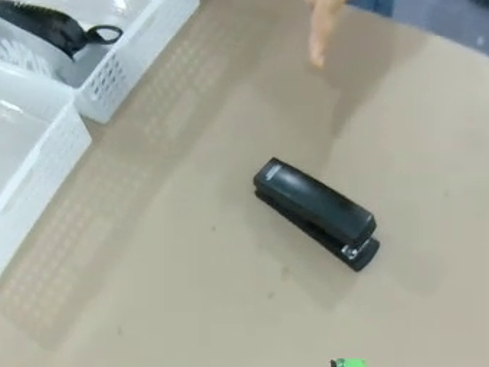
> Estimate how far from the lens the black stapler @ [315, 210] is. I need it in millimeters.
404 mm
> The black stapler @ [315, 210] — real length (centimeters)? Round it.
12 cm
